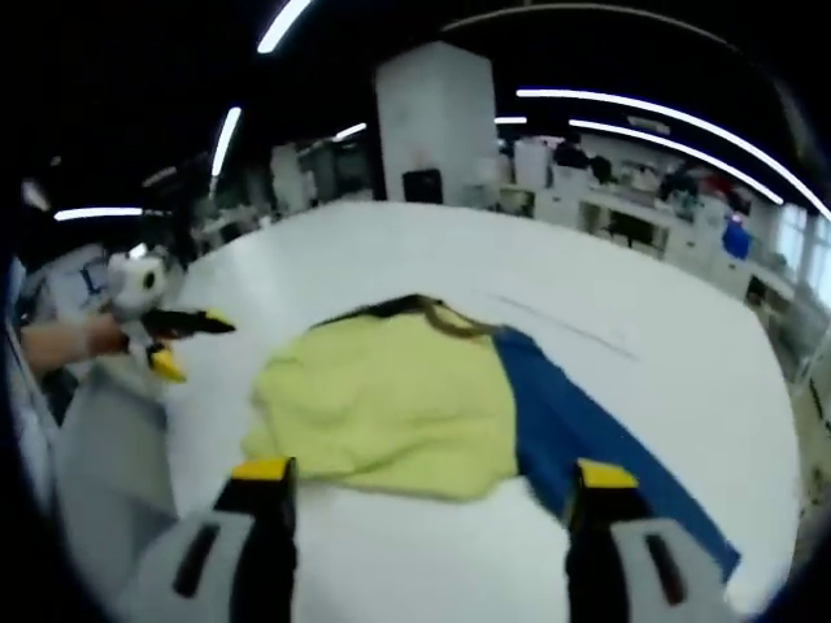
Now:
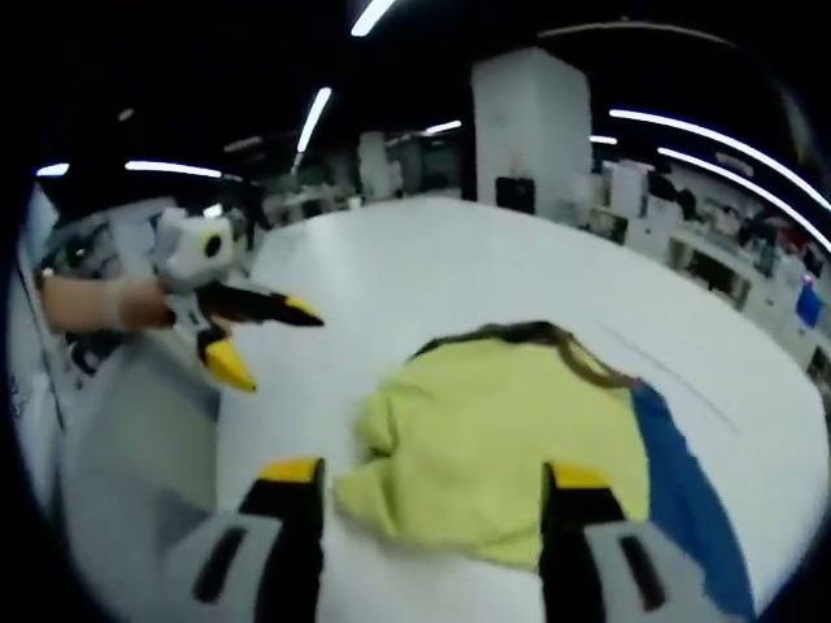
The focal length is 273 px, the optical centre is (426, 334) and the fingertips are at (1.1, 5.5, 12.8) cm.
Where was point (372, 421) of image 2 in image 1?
[260, 393]
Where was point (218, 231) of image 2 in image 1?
[151, 267]
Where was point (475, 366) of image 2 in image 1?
[347, 339]
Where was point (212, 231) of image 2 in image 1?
[147, 268]
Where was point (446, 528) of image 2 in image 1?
[320, 462]
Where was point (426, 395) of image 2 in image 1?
[300, 366]
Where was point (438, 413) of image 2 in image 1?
[314, 379]
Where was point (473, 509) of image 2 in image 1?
[347, 447]
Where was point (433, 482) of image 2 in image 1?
[312, 430]
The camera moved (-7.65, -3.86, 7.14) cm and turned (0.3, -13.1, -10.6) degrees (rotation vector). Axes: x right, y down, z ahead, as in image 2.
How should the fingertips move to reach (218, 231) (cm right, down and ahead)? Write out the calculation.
In image 1: (151, 267)
Lens distortion: too large to triangulate
Depth by eye ~ 18.7 cm
Right of the camera ~ -19.5 cm
Down from the camera ~ -9.7 cm
Offset = (right, down, depth) - fingertips = (-19.5, -9.7, 18.7) - (1.1, 5.5, 12.8) = (-20.6, -15.2, 5.9) cm
Between the fingers? no
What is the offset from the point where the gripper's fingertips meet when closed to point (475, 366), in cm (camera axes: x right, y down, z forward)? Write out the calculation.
In image 1: (347, 339)
Lens distortion: small
With the camera's turn undone = (347, 339) rotated by (-0.3, 13.1, 10.6) degrees = (411, 332)
Parallax in x = 411 - 475 = -64 px
Pixels from centre = 411 - 426 = -15 px
Depth = (focal length * move right - pixels from centre * move ahead) / parallax = (273 * (-7.65) - (-15) * 7.14) / (-64) = (-2088.45 - (-107.1)) / (-64) = -1981.35 / (-64) = 31.0 cm
Right of the camera = (x - centre x) * depth / focal length = (475 - 426) * 31.0 / 273 = 5.6 cm
Down from the camera = (y - centre y) * depth / focal length = (366 - 334) * 31.0 / 273 = 3.6 cm
Offset = (right, down, depth) - fingertips = (5.6, 3.6, 31.0) - (1.1, 5.5, 12.8) = (4.5, -1.9, 18.2) cm
Between the fingers? no
